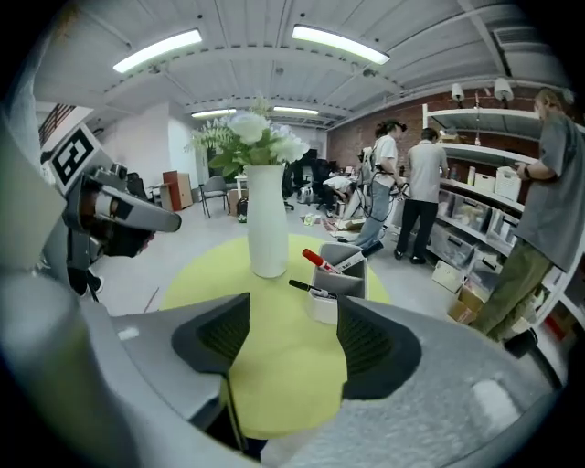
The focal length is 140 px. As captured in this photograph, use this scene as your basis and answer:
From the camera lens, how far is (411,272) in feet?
3.86

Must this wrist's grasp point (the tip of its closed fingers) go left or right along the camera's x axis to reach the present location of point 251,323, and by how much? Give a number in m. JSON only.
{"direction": "left", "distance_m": 0.061}

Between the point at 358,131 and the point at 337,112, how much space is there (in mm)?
870

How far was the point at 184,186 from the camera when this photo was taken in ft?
9.43

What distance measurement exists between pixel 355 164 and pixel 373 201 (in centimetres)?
292.2

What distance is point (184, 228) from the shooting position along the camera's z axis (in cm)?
203.5

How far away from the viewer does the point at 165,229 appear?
0.14 meters

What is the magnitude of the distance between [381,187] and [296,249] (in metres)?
1.22

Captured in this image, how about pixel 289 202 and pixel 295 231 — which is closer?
pixel 295 231

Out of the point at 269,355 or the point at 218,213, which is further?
the point at 218,213

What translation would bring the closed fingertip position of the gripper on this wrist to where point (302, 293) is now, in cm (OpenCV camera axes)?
(2.4, 7.3, 15.1)

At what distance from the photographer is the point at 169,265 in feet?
3.91

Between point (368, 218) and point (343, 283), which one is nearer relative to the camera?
point (343, 283)

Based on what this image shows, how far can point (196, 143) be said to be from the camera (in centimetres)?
15.2

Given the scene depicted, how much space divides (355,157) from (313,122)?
2.12m

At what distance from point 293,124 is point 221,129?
5378 millimetres

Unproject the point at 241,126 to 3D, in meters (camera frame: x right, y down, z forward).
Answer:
(-0.066, -0.134, 0.147)

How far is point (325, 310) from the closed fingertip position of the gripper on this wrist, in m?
0.12

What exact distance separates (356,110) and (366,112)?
72.6cm

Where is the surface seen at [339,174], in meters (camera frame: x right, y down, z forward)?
(1.397, -1.692, 3.875)

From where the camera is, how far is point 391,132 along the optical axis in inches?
40.11

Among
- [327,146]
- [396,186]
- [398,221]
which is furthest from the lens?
[327,146]

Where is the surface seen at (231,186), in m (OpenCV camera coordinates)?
(-2.272, -1.596, 4.715)

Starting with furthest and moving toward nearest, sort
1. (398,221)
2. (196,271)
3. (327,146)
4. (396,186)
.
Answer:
(327,146)
(398,221)
(396,186)
(196,271)

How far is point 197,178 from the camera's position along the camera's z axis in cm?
414.3

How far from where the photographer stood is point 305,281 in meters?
0.29

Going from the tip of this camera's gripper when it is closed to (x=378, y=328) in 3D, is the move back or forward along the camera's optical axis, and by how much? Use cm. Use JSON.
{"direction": "back", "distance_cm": 6.9}
